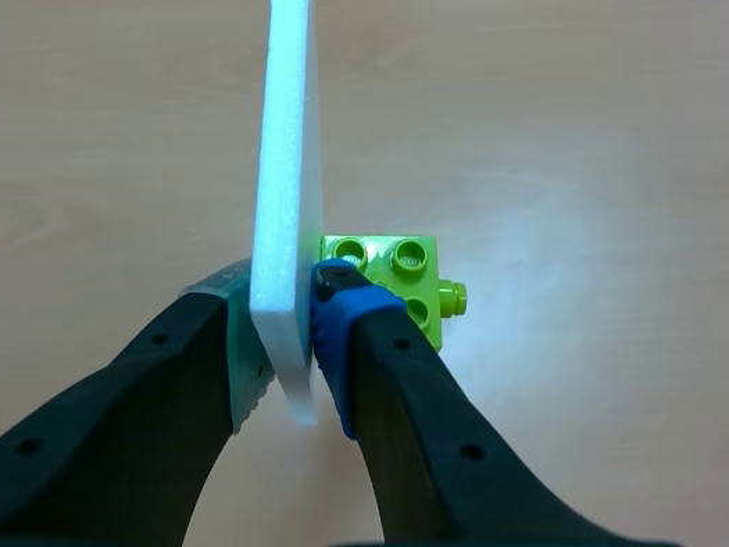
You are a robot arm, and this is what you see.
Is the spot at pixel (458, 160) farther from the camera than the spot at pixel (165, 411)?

Yes

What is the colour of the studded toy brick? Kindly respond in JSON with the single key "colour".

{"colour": "green"}

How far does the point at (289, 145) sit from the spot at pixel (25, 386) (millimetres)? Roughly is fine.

201 millimeters

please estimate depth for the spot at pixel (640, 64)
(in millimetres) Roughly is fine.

296 millimeters

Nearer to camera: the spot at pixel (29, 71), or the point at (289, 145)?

The point at (289, 145)

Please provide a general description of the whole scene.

Two dark gripper fingers, one with a blue covering near its tip, hold a flat, pale panel on edge. Beneath them, a bright studded toy brick with a peg on its side rests on a light, wood-grained surface.

